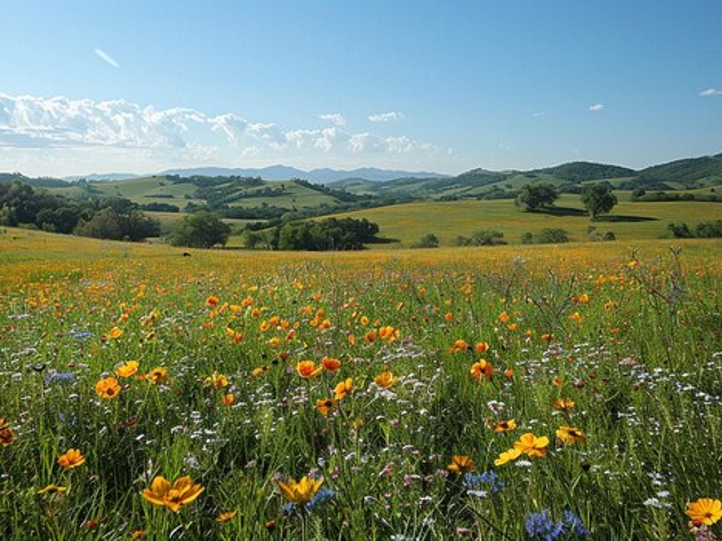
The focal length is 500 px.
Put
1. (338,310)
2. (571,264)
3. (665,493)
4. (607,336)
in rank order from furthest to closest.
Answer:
1. (571,264)
2. (338,310)
3. (607,336)
4. (665,493)

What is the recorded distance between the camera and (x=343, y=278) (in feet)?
32.1

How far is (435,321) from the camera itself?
554cm

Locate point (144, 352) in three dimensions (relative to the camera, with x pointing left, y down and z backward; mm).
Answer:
(1778, 671, -4091)

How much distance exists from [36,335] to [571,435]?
4.81m

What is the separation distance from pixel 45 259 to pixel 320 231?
5155 centimetres

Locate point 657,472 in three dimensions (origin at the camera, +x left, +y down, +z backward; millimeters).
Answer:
(-1150, 784, -1978)

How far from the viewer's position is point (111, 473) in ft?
7.84

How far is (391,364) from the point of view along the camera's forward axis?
142 inches

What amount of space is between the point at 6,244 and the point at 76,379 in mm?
37648

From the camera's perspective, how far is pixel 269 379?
3524 millimetres

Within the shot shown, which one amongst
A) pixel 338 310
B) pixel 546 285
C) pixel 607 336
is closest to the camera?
pixel 607 336

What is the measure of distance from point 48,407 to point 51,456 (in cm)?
59

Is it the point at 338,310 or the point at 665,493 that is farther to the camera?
the point at 338,310

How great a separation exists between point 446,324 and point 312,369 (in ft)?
10.0

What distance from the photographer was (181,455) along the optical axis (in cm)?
222

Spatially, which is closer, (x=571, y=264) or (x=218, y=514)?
(x=218, y=514)

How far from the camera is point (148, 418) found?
2.72 meters

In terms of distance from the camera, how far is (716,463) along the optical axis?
6.34 feet

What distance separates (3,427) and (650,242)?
39.0m

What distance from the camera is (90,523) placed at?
1556 mm

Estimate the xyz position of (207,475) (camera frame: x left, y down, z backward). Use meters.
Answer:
(0.71, 0.94, -2.30)

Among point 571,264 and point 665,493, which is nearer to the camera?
point 665,493
